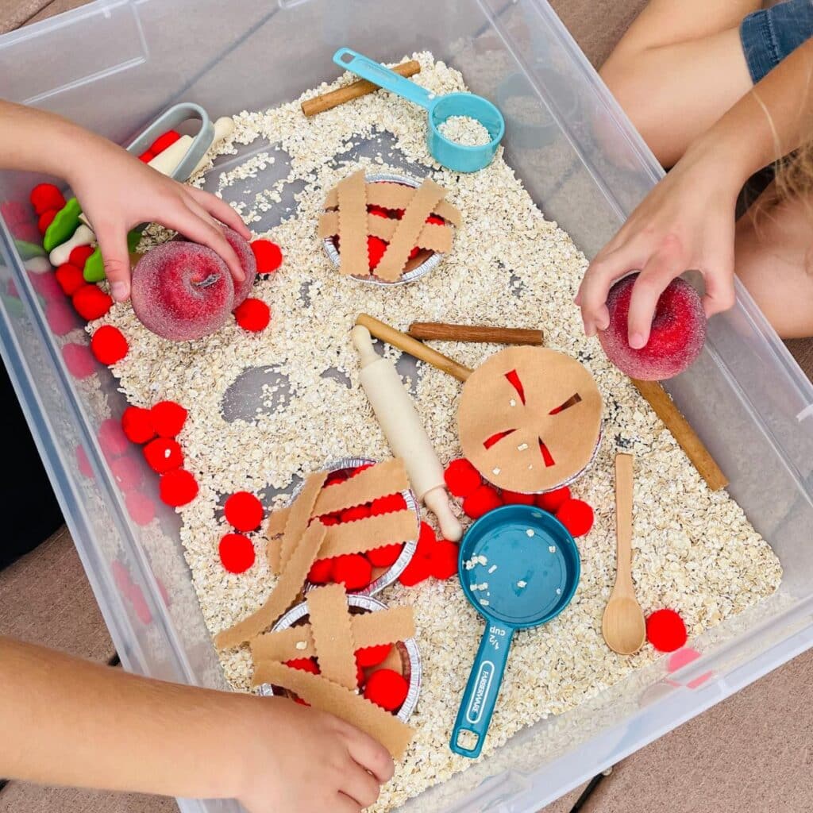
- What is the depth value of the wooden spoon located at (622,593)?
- 80.3 cm
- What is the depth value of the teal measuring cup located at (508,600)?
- 80.1 cm
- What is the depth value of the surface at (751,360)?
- 79.6 cm
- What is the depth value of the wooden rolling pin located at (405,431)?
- 81.9 cm
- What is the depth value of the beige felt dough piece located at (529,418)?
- 82.0 cm
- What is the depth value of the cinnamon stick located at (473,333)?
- 85.8 cm
